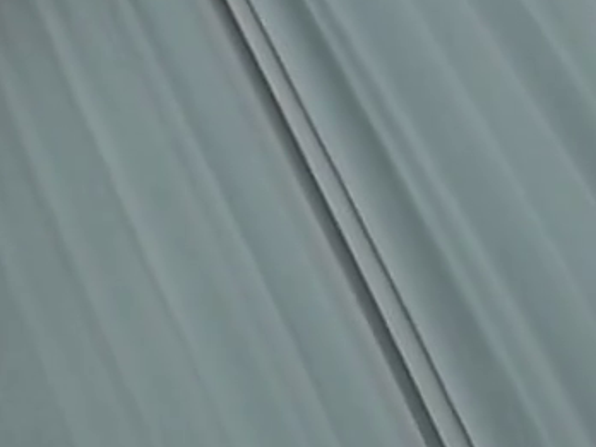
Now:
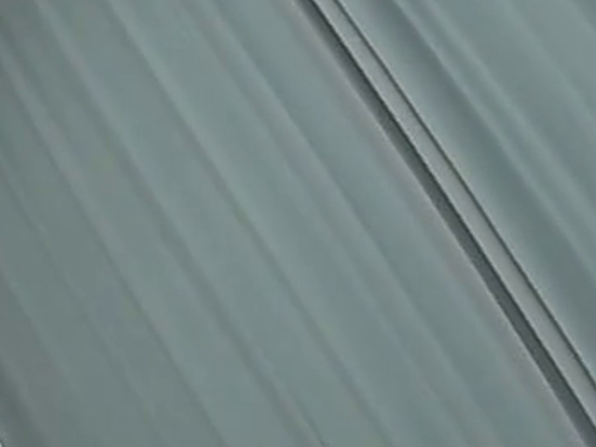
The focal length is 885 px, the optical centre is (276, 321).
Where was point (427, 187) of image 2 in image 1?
[366, 309]
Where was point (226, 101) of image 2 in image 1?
[166, 185]
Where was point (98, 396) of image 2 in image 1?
out of view
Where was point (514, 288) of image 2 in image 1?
[448, 434]
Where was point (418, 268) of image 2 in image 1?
[346, 396]
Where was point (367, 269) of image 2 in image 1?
[290, 390]
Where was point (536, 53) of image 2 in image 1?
[504, 177]
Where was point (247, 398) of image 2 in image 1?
out of view
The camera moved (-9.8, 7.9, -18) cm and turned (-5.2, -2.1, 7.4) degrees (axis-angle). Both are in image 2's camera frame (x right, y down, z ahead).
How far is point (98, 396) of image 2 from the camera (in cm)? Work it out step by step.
Match in image 1: out of view, so can't triangulate
Depth by eye: about 236.6 cm
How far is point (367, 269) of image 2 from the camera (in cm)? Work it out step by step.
Match in image 1: (290, 390)
Lens distortion: small
With the camera's turn undone = (290, 390) rotated by (5.2, 2.1, -7.4) degrees = (326, 305)
Disparity in x = 326 - 367 = -41 px
Pixels from centre = 326 - 276 = 50 px
Depth = (focal length * move right - pixels from centre * move ahead) / disparity = (885 * (-9.8) - 50 * (-18)) / (-41) = (-8673 - (-900)) / (-41) = -7773 / (-41) = 189.6 cm
